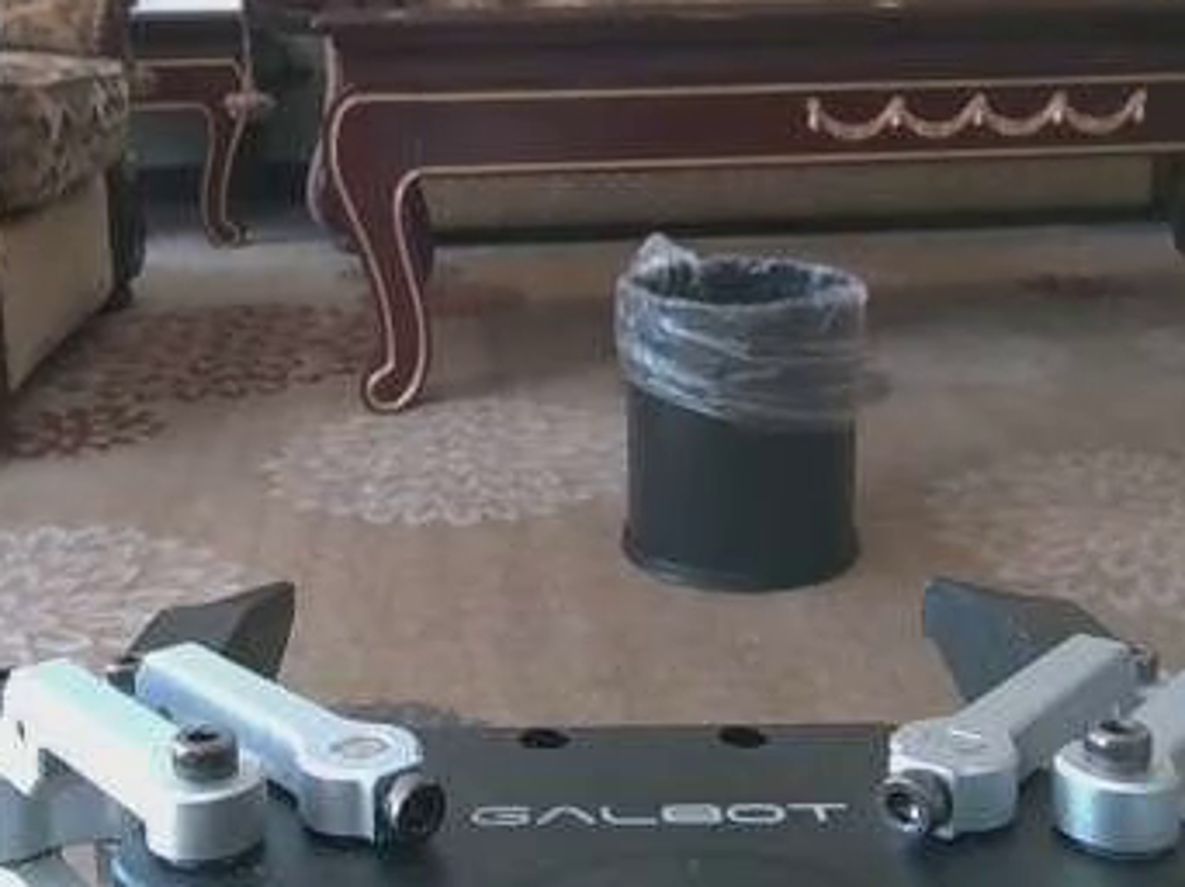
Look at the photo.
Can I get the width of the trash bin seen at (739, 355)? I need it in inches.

7.9 inches.

